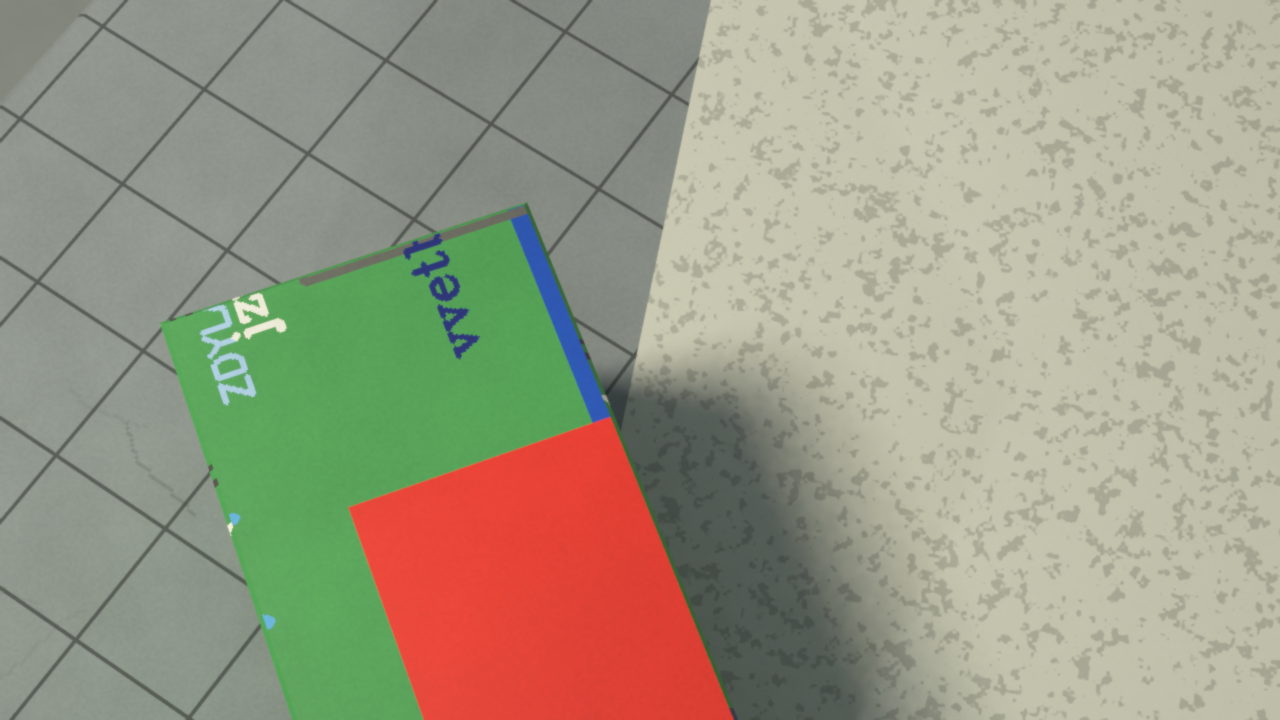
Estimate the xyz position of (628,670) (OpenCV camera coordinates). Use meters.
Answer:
(-0.002, 0.050, 0.401)

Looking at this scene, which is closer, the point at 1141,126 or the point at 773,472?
the point at 773,472

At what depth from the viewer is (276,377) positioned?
0.422 metres

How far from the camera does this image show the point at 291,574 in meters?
0.407

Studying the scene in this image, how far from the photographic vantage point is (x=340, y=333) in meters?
0.425

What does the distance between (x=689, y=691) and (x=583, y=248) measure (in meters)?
0.142

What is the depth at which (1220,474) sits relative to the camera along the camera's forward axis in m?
0.499

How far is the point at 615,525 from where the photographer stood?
41.1cm

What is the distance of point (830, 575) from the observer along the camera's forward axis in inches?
19.25

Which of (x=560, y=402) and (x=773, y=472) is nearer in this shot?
(x=560, y=402)

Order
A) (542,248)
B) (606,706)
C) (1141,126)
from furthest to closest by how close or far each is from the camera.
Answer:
(1141,126), (542,248), (606,706)

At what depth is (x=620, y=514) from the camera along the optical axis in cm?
41.2

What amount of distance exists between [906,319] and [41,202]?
18.1 cm

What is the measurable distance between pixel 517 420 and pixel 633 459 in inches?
3.25

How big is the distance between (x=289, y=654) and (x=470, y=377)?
56 millimetres

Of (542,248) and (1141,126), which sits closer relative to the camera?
(542,248)

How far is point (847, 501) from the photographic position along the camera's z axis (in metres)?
0.495

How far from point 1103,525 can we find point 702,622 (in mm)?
82

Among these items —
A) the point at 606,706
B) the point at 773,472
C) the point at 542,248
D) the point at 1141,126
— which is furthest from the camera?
the point at 1141,126

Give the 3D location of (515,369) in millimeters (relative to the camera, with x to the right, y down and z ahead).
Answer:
(-21, 2, 423)

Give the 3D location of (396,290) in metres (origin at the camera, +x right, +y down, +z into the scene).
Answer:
(-0.042, -0.012, 0.429)

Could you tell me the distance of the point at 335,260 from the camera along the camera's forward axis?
516 mm

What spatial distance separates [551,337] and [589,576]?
4.3 centimetres
